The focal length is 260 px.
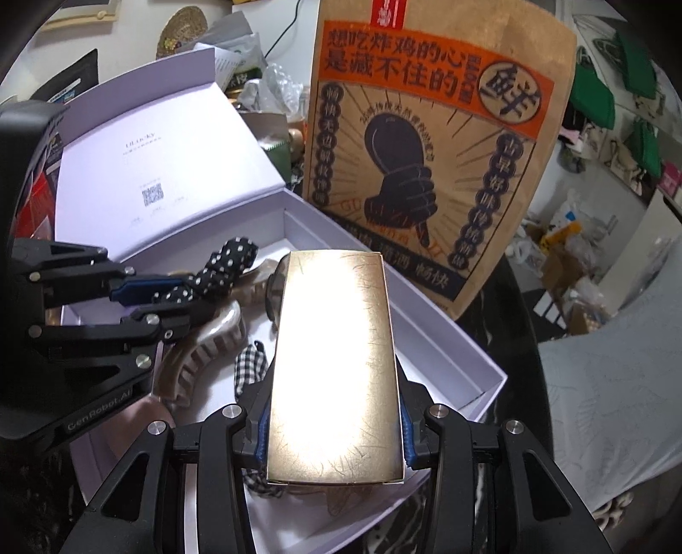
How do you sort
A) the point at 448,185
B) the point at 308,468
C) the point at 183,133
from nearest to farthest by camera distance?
1. the point at 308,468
2. the point at 448,185
3. the point at 183,133

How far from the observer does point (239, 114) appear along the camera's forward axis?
0.245 m

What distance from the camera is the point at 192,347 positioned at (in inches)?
5.26

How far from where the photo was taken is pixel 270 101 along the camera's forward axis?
0.294 meters

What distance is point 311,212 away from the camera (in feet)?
0.639

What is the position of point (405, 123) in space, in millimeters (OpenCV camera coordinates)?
(41, -97, 127)

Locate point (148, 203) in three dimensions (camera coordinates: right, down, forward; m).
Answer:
(-0.155, -0.073, 0.168)

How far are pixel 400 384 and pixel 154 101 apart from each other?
37.9 centimetres

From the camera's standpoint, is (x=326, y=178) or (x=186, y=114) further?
(x=186, y=114)

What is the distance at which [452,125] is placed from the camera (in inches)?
4.39

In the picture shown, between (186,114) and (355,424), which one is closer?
(355,424)

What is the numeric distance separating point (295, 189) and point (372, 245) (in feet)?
0.614

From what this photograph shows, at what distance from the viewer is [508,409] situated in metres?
0.152

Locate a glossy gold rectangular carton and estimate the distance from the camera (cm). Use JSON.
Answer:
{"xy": [336, 367], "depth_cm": 8.9}

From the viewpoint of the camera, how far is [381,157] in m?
0.149

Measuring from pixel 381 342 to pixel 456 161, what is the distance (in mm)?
109

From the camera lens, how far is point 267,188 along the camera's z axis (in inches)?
8.16

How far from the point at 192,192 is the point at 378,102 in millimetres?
158
